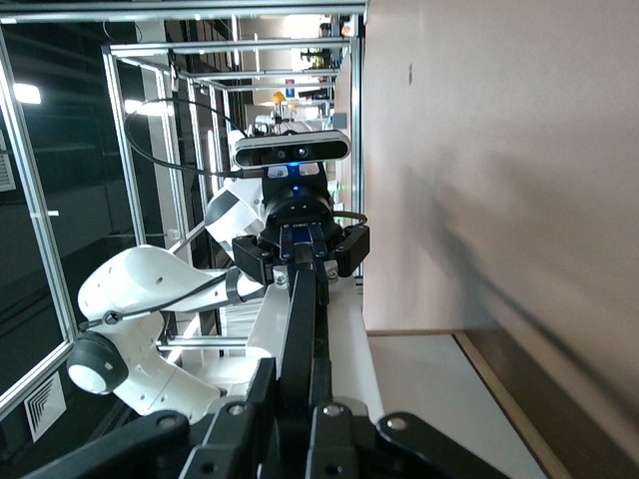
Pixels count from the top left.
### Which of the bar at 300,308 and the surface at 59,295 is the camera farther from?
The surface at 59,295.

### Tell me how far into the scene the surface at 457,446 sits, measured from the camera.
About 101 millimetres.

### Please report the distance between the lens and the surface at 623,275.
About 183 millimetres.

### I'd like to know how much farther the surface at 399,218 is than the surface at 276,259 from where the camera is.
About 451 millimetres.

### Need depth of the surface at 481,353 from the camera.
About 359 millimetres.

